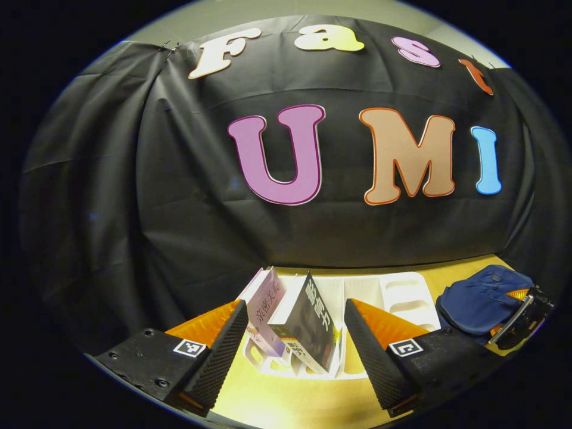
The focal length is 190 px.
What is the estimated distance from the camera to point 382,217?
513 mm

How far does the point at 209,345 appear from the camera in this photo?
0.07 metres

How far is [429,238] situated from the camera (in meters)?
0.51

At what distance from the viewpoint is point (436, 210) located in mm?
462

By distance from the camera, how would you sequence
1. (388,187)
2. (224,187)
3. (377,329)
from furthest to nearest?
(224,187)
(388,187)
(377,329)

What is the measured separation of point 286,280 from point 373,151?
41.3cm

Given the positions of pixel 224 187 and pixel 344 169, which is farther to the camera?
pixel 224 187

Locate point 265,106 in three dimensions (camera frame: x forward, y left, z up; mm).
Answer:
(453, 63, 343)

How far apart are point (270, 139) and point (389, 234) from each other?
0.48m

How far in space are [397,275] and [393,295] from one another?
0.06 m

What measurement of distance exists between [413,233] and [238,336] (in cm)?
60.7

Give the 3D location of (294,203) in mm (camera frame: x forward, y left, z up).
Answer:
(549, -25, 36)

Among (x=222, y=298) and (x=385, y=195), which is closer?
(x=385, y=195)

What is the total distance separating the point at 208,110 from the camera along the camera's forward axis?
49.9cm

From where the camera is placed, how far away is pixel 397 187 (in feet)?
1.50

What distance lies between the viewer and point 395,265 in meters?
0.61

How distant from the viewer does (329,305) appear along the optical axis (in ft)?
1.26

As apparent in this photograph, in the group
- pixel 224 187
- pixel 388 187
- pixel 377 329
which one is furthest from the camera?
pixel 224 187

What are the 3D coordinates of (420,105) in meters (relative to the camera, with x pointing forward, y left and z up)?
(0.329, -0.348, 0.334)

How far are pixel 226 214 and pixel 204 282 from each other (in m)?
0.31

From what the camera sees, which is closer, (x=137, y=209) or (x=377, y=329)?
(x=377, y=329)

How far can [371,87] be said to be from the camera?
1.158 ft

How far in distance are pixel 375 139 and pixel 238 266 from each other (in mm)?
675
